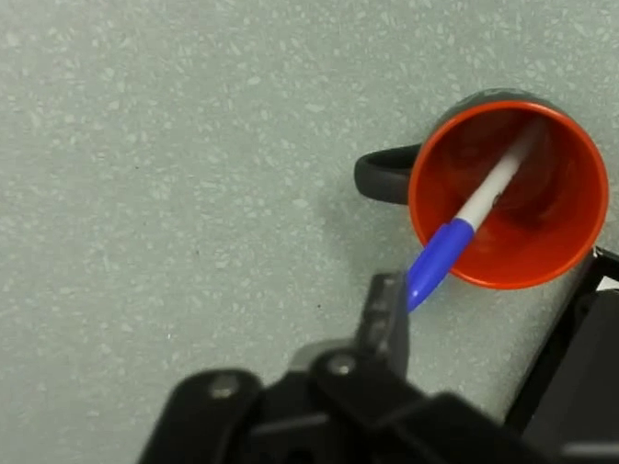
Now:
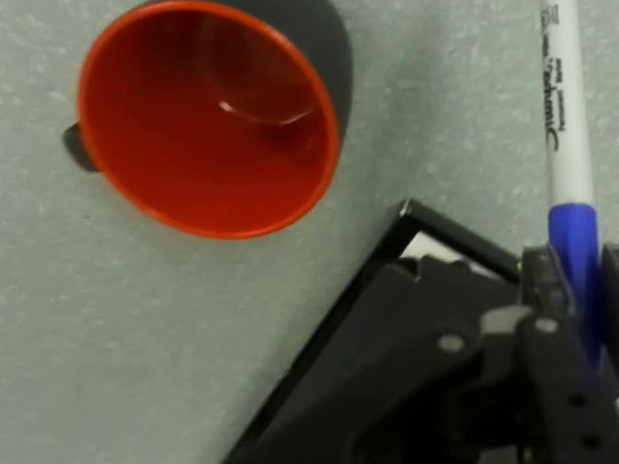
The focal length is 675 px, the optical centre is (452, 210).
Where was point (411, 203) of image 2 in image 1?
[598, 249]
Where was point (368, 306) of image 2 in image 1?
[588, 333]
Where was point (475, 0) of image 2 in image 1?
out of view
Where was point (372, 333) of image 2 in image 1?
[594, 360]
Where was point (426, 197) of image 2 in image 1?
[606, 244]
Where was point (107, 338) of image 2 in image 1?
hidden
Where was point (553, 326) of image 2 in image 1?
on the gripper
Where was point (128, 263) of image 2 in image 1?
hidden
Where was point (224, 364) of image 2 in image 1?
hidden
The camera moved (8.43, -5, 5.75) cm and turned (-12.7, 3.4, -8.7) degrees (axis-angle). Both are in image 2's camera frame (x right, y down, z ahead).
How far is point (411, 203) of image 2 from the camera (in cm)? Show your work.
Same point in image 1: (598, 249)
Lens distortion: small
With the camera's turn undone = (598, 249) rotated by (12.7, -3.4, 8.7) degrees = (561, 118)
Disparity in x = 561 - 411 = 150 px
Pixels from centre = 561 - 452 = 109 px
Depth = (focal length * move right - pixels from centre * move ahead) / disparity = (675 * 8.43 - 109 * 5.75) / 150 = (5690.25 - 626.75) / 150 = 5063.5 / 150 = 33.8 cm
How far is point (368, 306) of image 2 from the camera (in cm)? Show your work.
Same point in image 1: (588, 333)
Lens distortion: small
With the camera's turn undone = (588, 333) rotated by (12.7, -3.4, 8.7) degrees = (536, 198)
Disparity in x = 536 - 368 = 168 px
Pixels from centre = 536 - 452 = 84 px
Depth = (focal length * move right - pixels from centre * move ahead) / disparity = (675 * 8.43 - 84 * 5.75) / 168 = (5690.25 - 483) / 168 = 5207.25 / 168 = 31.0 cm
